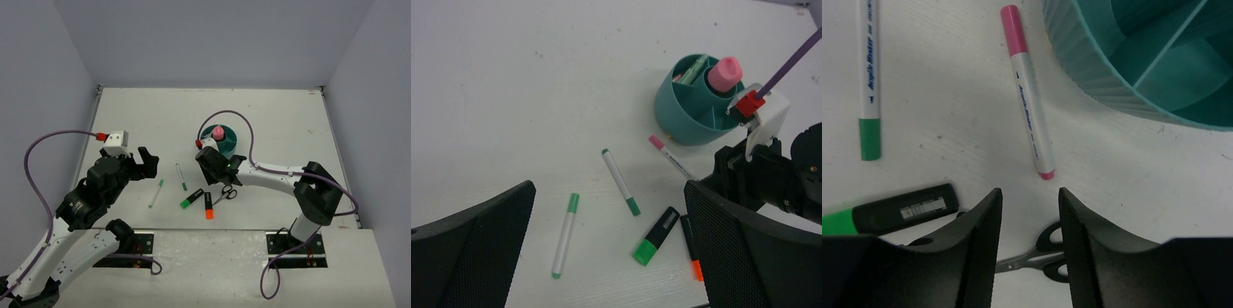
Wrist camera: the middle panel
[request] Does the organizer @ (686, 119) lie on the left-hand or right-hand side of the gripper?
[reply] right
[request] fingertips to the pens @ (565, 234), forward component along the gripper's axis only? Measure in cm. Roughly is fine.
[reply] 8 cm
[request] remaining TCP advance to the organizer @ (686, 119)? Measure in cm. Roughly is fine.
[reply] 22 cm
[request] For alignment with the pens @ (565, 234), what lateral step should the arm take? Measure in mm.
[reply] 72 mm to the left
